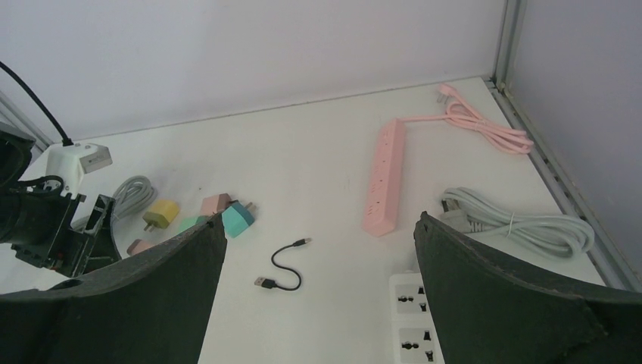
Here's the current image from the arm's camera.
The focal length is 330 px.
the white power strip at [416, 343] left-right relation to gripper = right
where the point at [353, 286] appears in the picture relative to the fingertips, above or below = below
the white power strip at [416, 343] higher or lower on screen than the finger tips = lower
